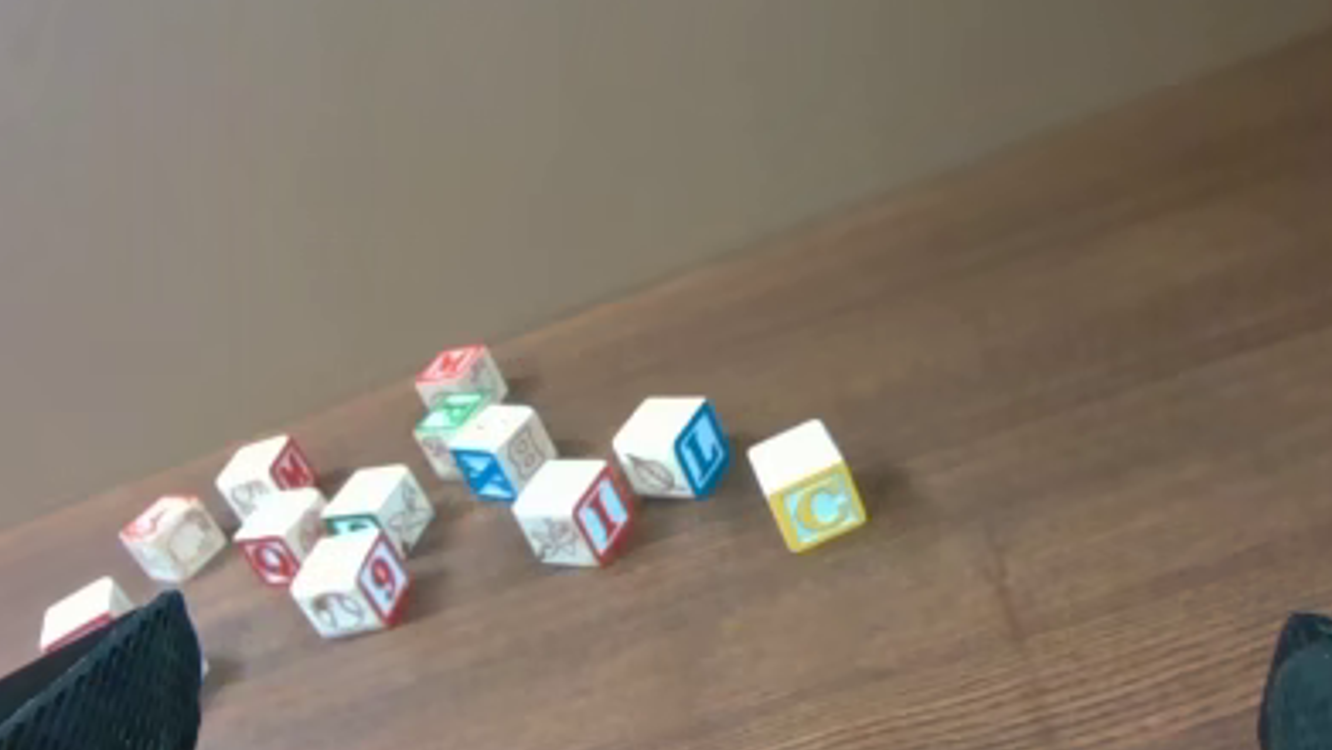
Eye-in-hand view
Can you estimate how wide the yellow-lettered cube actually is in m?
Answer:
0.032m.
